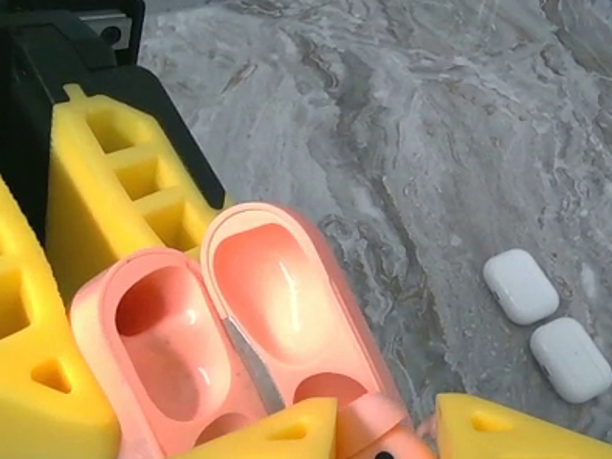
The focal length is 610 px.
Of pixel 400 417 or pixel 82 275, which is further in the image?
pixel 82 275

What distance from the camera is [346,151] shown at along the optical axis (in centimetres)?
54.3

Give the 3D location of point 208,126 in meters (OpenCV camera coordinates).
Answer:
(-0.086, -0.093, 0.553)

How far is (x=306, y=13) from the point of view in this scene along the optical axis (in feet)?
2.144

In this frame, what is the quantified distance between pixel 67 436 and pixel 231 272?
1.44 inches

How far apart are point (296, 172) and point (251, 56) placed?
156mm

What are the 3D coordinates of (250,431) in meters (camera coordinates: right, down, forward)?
(-0.007, 0.026, 0.082)

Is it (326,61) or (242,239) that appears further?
(326,61)

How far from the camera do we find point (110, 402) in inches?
4.13

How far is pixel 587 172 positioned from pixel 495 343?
211mm

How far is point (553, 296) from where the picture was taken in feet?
1.465

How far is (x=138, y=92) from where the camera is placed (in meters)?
0.139

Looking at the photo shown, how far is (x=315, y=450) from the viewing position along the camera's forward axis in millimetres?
75

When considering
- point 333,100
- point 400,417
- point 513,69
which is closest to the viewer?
point 400,417

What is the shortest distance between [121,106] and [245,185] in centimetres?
38.3

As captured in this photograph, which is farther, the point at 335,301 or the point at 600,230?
the point at 600,230

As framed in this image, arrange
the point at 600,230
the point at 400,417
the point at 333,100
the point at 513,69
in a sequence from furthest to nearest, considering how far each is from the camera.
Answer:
the point at 513,69 > the point at 333,100 > the point at 600,230 > the point at 400,417

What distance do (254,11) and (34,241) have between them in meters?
0.587

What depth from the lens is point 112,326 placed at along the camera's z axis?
0.327 ft

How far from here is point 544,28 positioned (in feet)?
2.185

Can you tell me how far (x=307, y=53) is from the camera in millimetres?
617

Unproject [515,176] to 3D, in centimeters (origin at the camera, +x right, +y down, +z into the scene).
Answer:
(19.2, -4.9, 53.6)

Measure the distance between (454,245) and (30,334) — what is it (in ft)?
1.380
